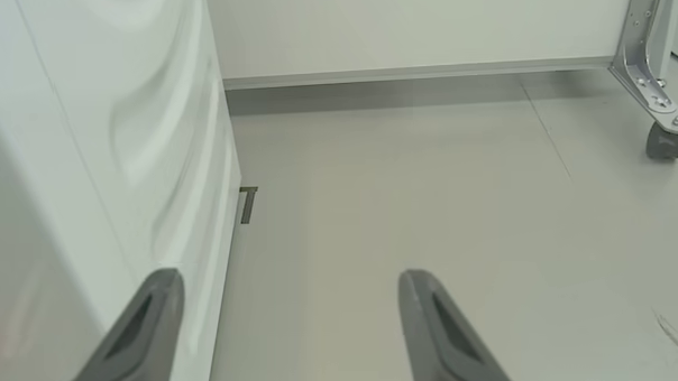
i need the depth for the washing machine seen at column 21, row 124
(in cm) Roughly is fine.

20

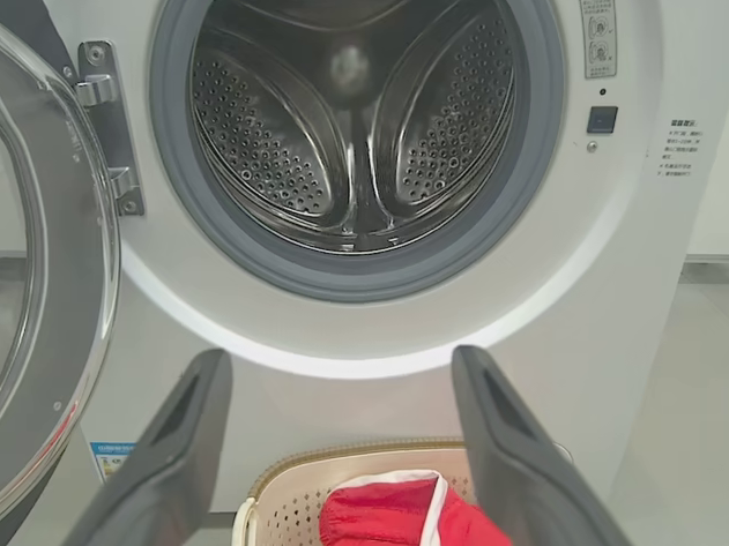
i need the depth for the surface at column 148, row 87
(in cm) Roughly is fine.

35

